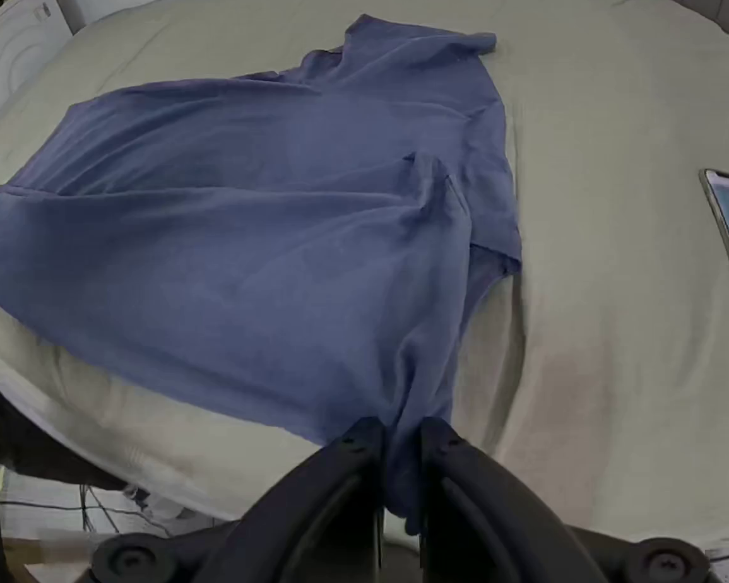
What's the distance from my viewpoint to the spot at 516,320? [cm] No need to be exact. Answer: 18 cm
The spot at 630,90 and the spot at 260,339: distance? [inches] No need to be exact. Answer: 16 in
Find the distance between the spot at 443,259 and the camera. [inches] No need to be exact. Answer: 7 in
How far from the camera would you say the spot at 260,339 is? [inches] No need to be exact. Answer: 8 in
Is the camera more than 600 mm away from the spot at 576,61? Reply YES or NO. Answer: NO
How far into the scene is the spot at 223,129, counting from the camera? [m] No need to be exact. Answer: 0.28 m
